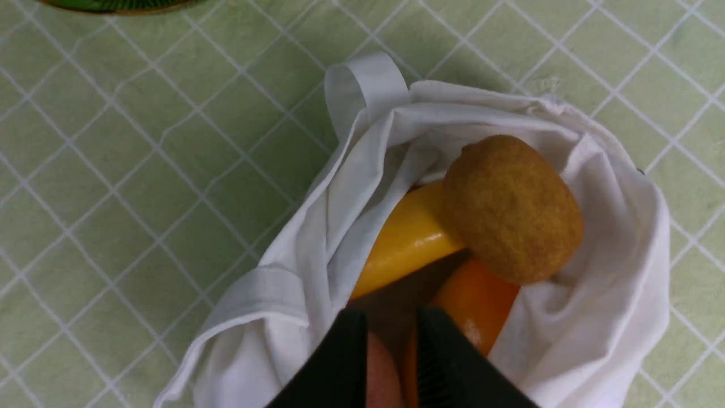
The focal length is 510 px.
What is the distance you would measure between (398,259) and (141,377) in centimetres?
16.7

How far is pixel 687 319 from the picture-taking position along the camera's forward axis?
0.289m

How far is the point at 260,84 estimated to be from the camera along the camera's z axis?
1.019 ft

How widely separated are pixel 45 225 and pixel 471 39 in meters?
0.278

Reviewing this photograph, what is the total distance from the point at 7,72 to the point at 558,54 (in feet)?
1.099

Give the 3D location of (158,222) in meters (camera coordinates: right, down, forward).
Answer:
(-0.121, 0.008, 0.304)

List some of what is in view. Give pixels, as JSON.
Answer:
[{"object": "kiwi", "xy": [512, 210]}]

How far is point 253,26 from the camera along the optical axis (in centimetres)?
31.5

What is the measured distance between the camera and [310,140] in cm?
30.8

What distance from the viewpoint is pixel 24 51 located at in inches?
12.31

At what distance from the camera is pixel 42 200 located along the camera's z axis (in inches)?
12.06

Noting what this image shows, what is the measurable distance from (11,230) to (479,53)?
0.300m

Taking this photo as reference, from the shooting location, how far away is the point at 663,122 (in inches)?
12.08

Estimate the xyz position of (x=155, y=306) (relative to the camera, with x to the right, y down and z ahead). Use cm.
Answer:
(-12.0, 5.7, 29.9)

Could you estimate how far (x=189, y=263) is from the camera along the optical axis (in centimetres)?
30.1
